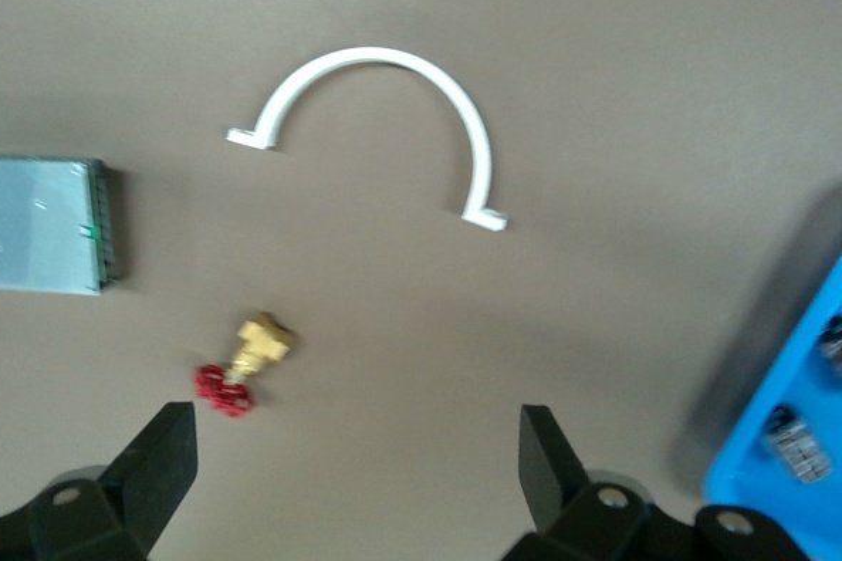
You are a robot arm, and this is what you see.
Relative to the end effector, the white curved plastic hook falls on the left.
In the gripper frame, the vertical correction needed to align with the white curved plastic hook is 10 cm up.
